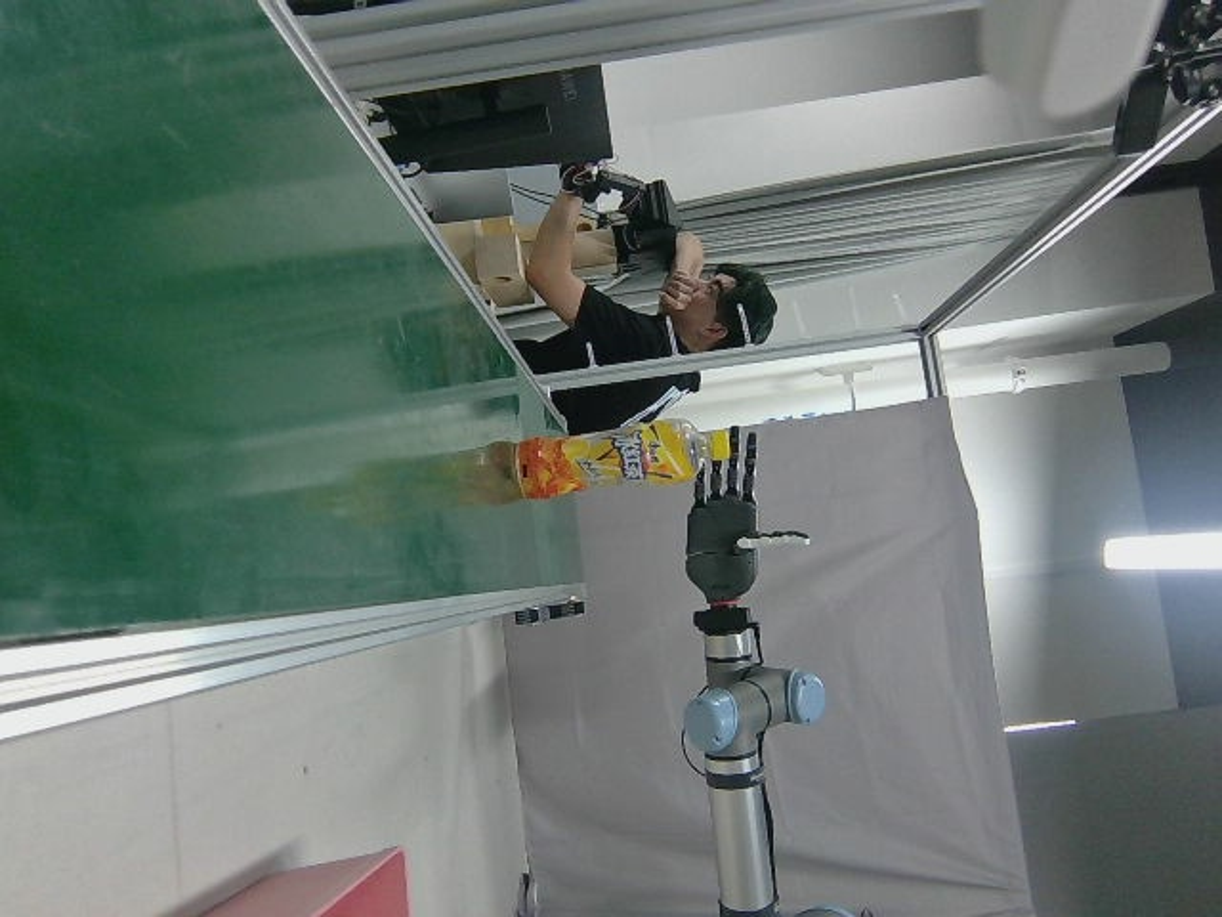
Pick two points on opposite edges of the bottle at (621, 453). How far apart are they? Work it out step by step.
Actual size ≈ 6.1 cm
Edges: (619, 430), (625, 483)
Size in pixels = √((625 - 619)² + (483 - 430)²) = 53 px
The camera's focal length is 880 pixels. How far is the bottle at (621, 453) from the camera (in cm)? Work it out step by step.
Distance from the camera = focal length × actual size / size in pixels = 880 × 6.1 / 53 = 101.3 cm
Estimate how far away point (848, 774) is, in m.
1.640
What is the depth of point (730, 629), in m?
1.303
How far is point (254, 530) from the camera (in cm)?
29.0
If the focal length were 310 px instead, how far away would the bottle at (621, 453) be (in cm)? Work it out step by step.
Distance from the camera = focal length × actual size / size in pixels = 310 × 6.1 / 53 = 35.7 cm
